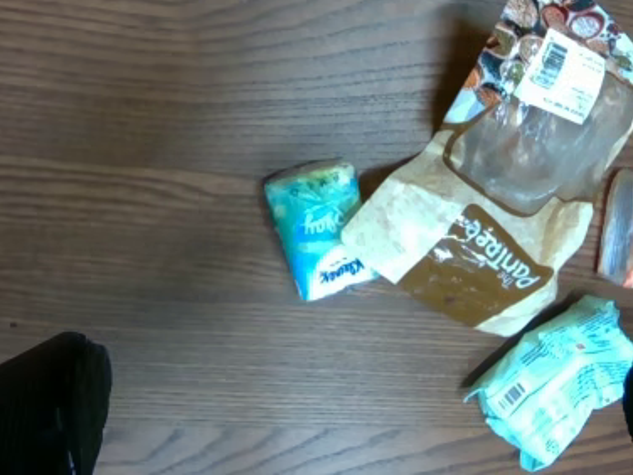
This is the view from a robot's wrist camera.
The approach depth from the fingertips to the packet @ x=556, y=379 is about 194 millimetres.
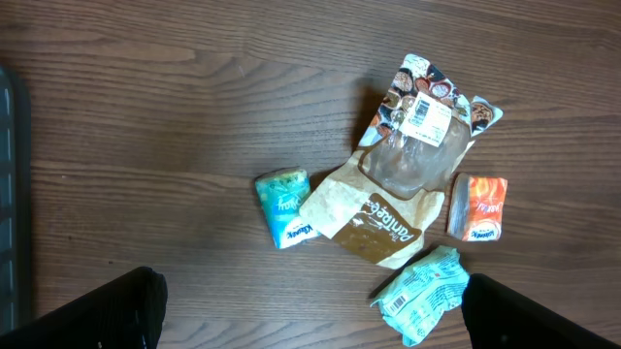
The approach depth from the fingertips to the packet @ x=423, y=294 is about 193 millimetres.
